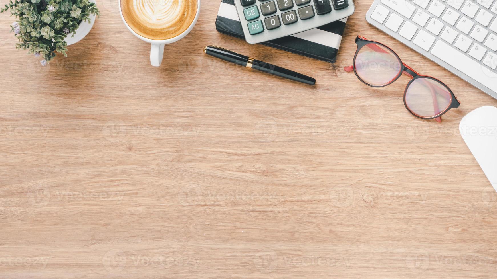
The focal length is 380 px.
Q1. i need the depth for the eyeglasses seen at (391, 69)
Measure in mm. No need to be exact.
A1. 456 millimetres

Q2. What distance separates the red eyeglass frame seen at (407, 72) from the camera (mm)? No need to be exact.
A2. 451 millimetres

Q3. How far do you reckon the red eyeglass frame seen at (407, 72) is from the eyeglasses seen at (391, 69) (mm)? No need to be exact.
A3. 18 millimetres

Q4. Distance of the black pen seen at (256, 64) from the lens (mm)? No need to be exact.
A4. 444 millimetres

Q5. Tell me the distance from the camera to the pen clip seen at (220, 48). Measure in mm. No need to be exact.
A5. 445 millimetres

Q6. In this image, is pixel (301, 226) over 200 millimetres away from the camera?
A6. Yes

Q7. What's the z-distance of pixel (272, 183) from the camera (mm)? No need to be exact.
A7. 456 millimetres

